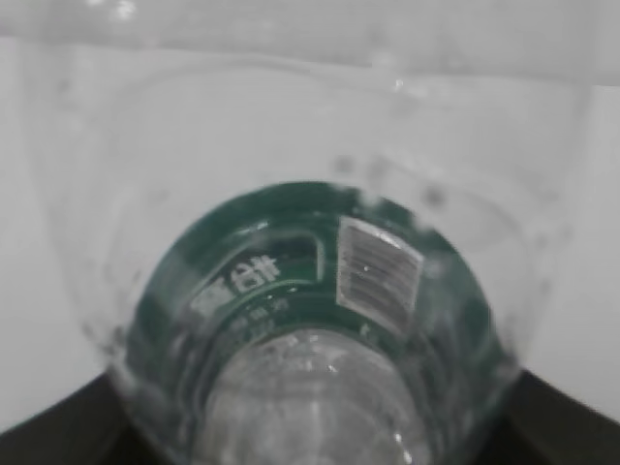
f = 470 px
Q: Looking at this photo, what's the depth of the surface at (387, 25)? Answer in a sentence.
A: The estimated depth of the surface at (387, 25) from the camera is 35.0 cm.
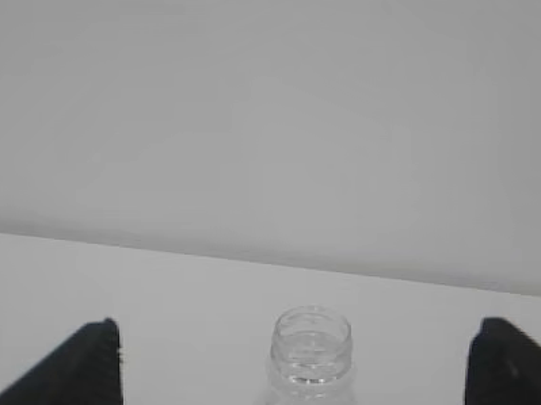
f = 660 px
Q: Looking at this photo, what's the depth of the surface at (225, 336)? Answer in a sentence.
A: The estimated depth of the surface at (225, 336) from the camera is 49.6 cm.
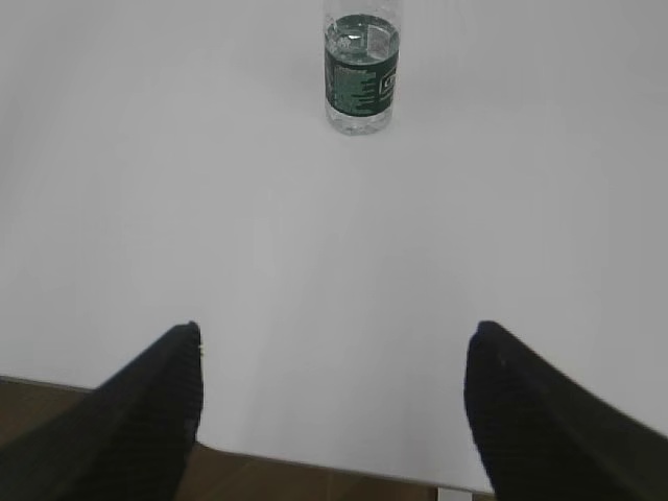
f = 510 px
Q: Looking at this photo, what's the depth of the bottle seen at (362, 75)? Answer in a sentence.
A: The estimated depth of the bottle seen at (362, 75) from the camera is 38.7 cm.
